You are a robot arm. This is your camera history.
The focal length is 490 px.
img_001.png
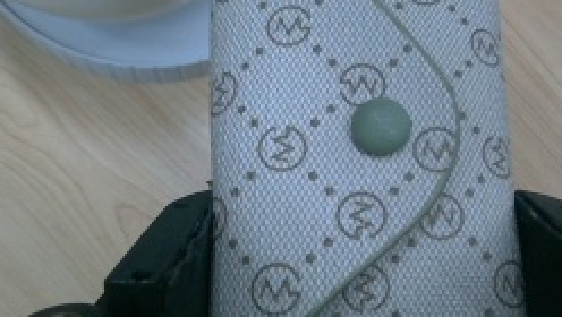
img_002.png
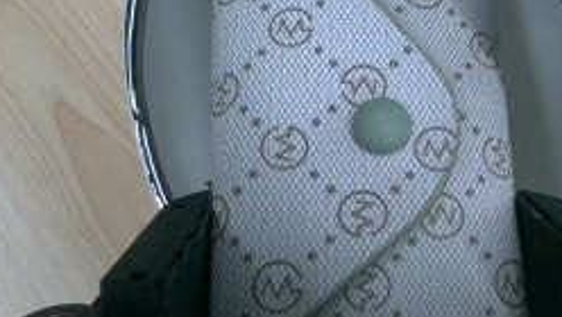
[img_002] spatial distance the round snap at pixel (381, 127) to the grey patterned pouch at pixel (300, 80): 0.017 m
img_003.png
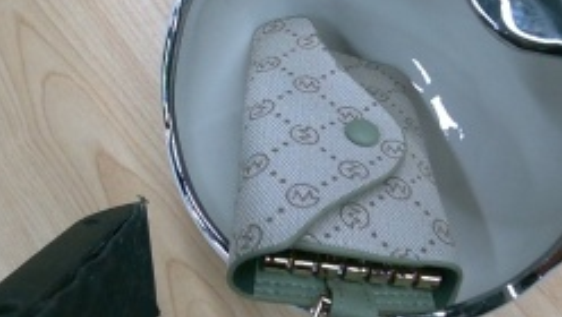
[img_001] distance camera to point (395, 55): 0.088 m
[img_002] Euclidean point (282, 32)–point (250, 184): 0.029 m
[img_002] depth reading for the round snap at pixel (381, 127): 0.084 m
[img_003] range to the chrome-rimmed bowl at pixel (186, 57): 0.156 m
